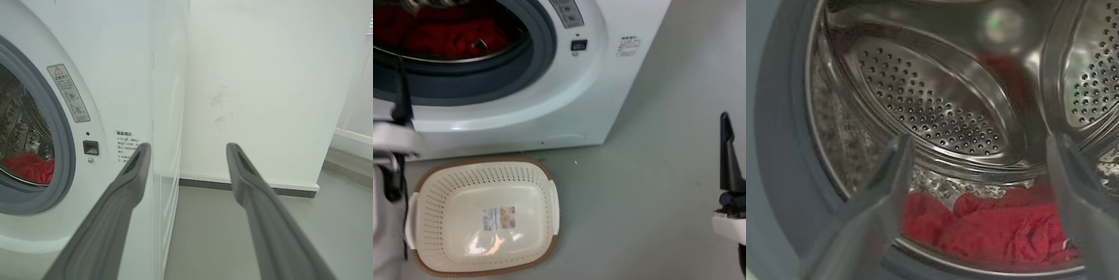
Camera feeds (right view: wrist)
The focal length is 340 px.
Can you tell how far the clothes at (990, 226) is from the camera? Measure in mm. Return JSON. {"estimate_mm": 365}
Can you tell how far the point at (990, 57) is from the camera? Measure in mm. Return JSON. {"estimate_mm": 495}
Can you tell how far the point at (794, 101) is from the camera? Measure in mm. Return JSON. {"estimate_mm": 210}
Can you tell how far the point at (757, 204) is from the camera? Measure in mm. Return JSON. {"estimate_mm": 179}
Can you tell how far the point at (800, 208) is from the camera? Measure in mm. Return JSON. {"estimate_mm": 201}
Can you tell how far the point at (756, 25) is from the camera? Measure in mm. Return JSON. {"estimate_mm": 135}
